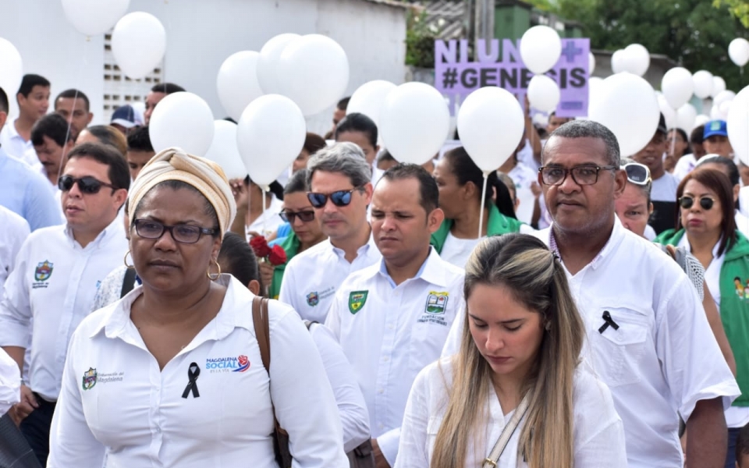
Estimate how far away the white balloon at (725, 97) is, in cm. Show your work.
Opposite edges: (712, 101), (735, 93)
True size ≈ 39.5 cm
Size in pixels = √((735 - 712)² + (101 - 93)²) = 24 px
Focal length ≈ 1030 px
Depth = focal length × true size / size in pixels = 1030 × 39.5 / 24 = 1695.2 cm
